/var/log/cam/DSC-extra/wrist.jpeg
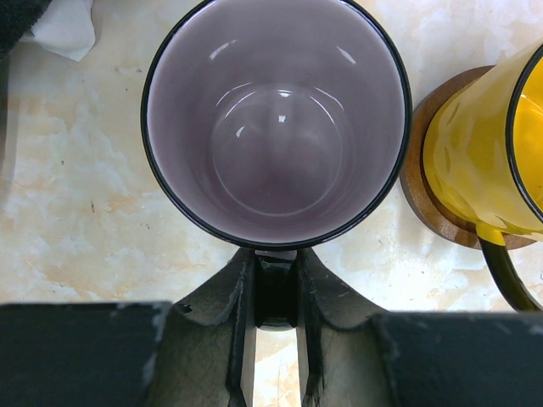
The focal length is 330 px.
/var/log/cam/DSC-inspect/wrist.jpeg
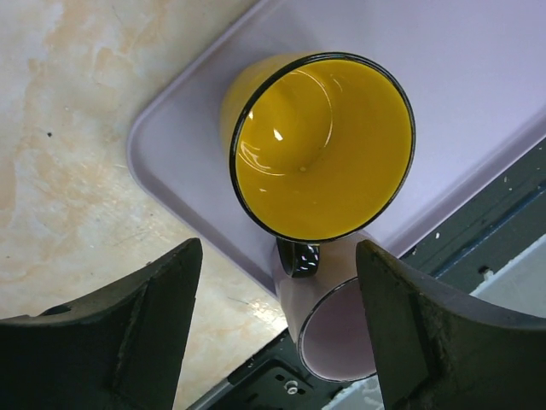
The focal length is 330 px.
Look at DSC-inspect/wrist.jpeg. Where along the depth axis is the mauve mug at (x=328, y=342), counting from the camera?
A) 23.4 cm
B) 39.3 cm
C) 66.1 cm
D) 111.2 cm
A
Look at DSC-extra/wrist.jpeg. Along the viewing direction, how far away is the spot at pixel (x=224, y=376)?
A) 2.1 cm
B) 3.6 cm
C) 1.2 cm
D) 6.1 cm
D
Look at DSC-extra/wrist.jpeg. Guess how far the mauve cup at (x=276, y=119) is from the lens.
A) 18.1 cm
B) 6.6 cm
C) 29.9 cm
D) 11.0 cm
A
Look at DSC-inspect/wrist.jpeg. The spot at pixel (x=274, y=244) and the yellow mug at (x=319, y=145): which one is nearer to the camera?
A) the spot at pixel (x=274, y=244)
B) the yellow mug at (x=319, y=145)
B
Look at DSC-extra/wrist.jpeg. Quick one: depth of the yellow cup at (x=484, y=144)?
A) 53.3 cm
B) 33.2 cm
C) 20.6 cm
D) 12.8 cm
D
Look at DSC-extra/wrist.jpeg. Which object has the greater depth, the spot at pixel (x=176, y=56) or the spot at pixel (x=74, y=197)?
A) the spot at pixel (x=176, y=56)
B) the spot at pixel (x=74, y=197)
B
